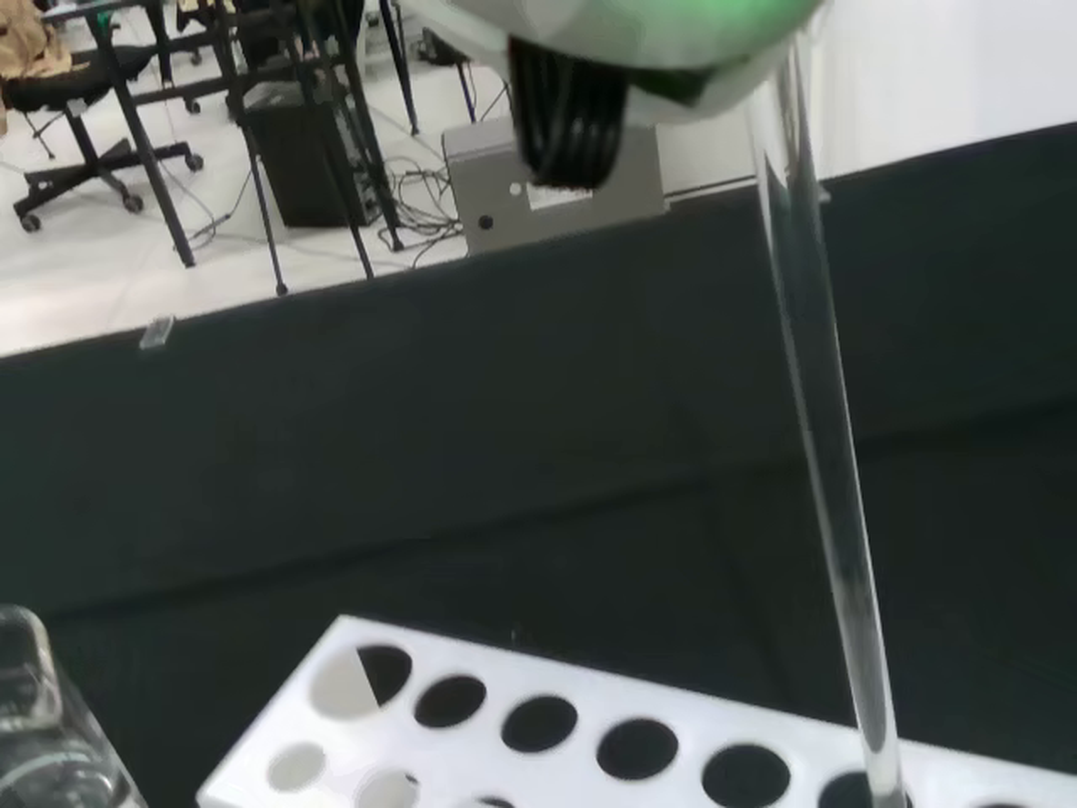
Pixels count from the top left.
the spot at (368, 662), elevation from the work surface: 7.8 cm
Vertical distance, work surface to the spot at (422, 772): 8.7 cm
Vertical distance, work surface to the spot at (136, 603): 0.0 cm
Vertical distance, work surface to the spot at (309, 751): 8.5 cm
